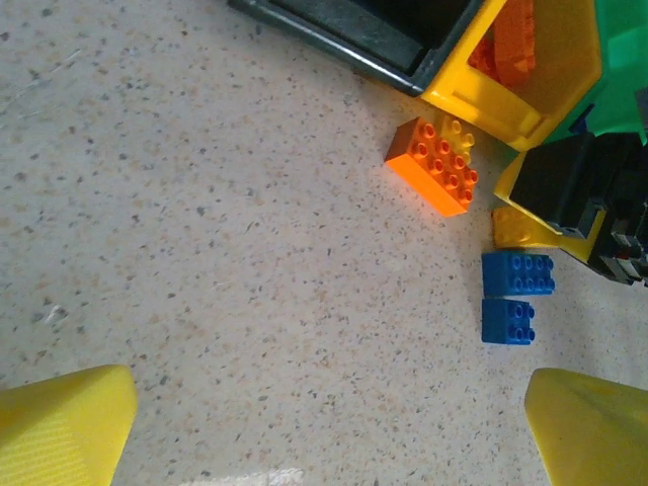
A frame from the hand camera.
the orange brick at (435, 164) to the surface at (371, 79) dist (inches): 2.7
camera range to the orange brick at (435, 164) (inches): 9.6
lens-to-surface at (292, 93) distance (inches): 8.5
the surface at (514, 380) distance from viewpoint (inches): 11.9
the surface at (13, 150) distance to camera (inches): 5.7
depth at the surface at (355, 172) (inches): 9.3
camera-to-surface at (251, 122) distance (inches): 7.9
